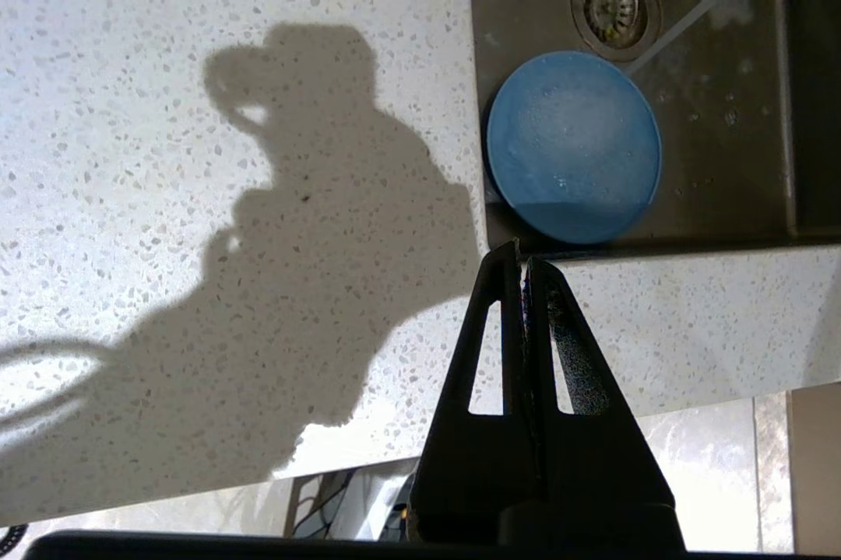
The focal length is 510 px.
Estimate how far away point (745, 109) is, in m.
0.613
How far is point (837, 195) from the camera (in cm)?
57.4
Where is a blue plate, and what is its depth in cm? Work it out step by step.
Pixel: (575, 146)
Edges: (506, 79), (642, 214)
Size in pixels = √((642 − 506)² + (214 − 79)²) = 192 px
True size ≈ 20.0 cm
Depth = focal length × true size / size in pixels = 510 × 20.0 / 192 = 53.1 cm
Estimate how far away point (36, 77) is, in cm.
21.9
